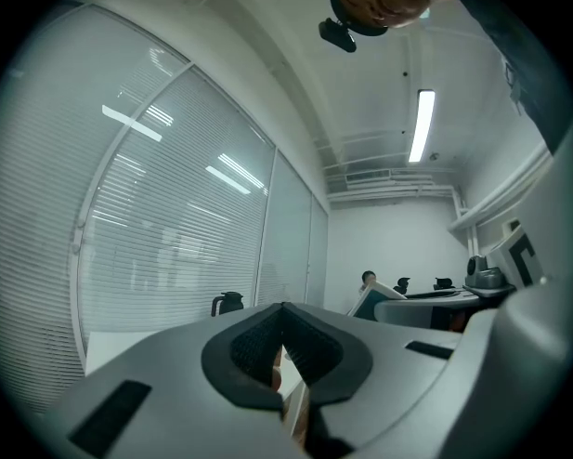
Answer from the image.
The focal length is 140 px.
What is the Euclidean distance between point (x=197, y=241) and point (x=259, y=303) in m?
0.73 m
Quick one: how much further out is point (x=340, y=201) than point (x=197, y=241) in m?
2.50 m
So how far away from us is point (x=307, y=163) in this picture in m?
2.20 m
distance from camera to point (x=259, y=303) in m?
1.09 m
